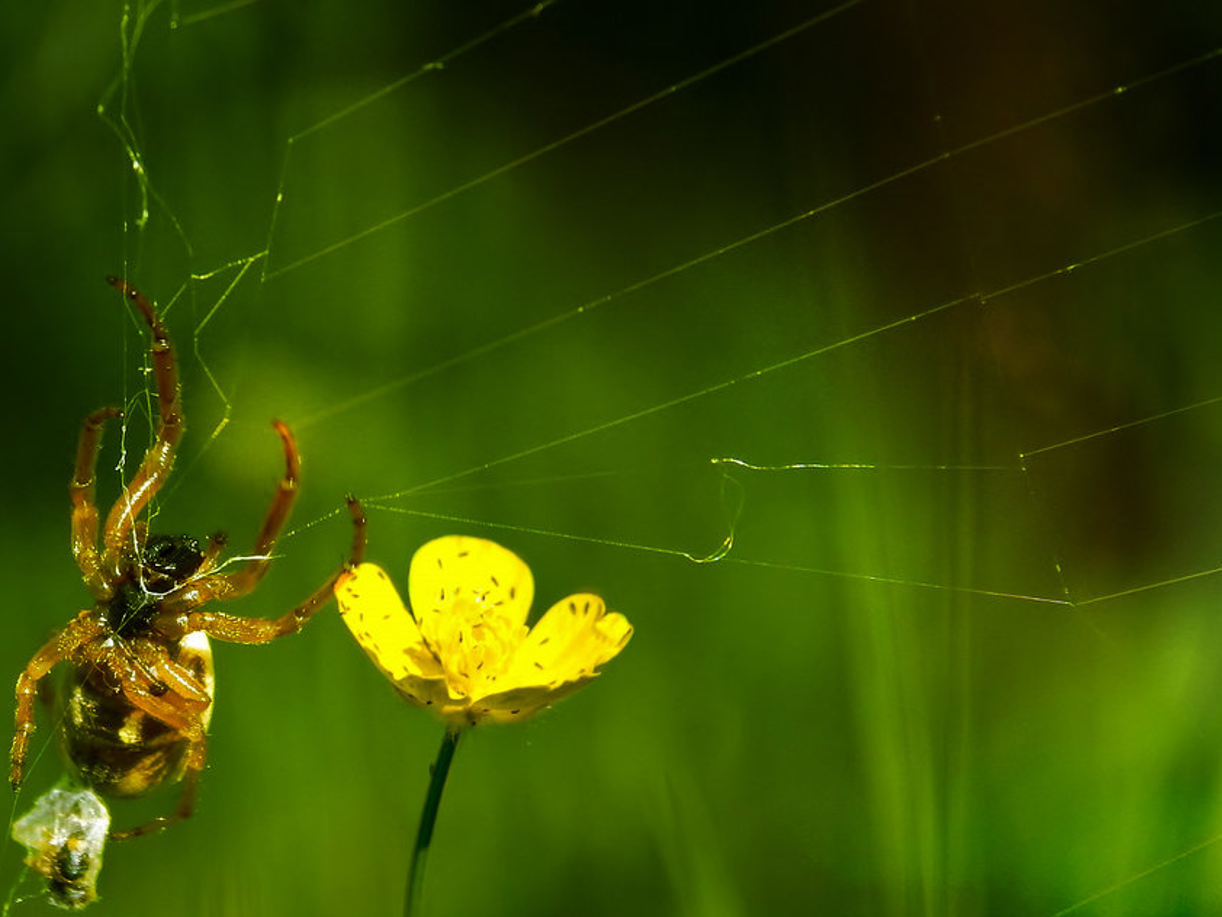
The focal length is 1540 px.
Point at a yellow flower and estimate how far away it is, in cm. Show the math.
Location: (476, 633)
Edges: (337, 604), (613, 656)
Size in pixels = √((613 - 337)² + (656 - 604)²) = 281 px
Actual size ≈ 1.7 cm
Distance = focal length · actual size / size in pixels = 1540 · 1.7 / 281 = 9.3 cm
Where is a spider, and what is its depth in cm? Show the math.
Location: (151, 617)
Edges: (87, 894), (145, 298)
Size in pixels = √((145 - 87)² + (894 - 298)²) = 599 px
Actual size ≈ 4.3 cm
Distance = focal length · actual size / size in pixels = 1540 · 4.3 / 599 = 11.1 cm
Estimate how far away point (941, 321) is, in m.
0.12
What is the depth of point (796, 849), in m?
0.12
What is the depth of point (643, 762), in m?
0.12
